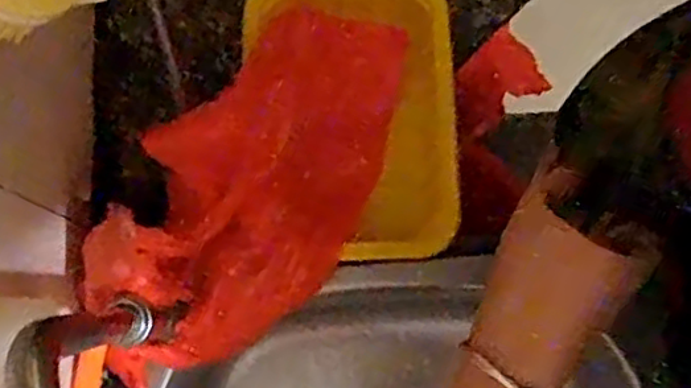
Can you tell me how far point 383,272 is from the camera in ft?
1.746

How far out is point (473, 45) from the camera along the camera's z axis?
0.587m

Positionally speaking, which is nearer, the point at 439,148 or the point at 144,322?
the point at 144,322

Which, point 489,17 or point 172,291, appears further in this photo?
point 489,17

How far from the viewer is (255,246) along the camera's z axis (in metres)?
0.526

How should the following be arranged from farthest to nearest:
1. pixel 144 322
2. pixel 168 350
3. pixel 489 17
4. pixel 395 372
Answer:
pixel 395 372 → pixel 489 17 → pixel 168 350 → pixel 144 322

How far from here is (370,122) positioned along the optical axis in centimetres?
55.4

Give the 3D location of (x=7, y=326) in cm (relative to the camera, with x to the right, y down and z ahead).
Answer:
(-15.1, 5.9, 35.3)

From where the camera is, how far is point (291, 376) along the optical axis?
655mm

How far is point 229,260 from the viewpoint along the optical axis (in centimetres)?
52.1

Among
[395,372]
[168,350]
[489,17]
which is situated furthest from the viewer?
[395,372]

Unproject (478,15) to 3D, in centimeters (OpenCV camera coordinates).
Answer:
(9.6, -12.9, 58.5)

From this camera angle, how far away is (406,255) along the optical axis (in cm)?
52.9

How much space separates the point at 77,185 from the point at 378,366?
0.933 ft

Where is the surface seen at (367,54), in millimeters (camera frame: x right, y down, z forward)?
(15, -94, 543)

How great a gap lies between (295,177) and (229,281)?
83 mm

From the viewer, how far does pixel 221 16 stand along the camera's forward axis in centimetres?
57.9

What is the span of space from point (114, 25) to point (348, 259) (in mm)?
237

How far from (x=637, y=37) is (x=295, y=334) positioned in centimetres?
38.3

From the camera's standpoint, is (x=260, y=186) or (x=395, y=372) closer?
(x=260, y=186)

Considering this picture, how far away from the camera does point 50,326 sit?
12.54 inches

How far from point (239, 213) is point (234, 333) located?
0.080 metres

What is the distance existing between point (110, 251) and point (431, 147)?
0.216 metres
